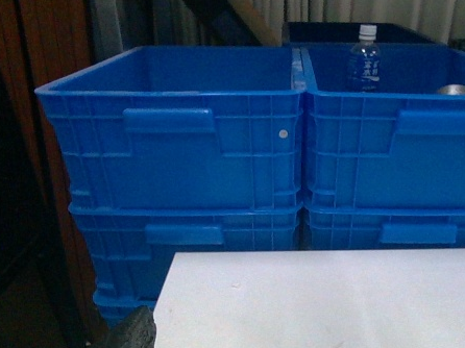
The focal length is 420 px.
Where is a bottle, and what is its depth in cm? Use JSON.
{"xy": [365, 59], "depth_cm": 78.2}
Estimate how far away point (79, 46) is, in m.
0.825
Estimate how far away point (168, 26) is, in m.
1.116
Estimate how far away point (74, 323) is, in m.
1.027
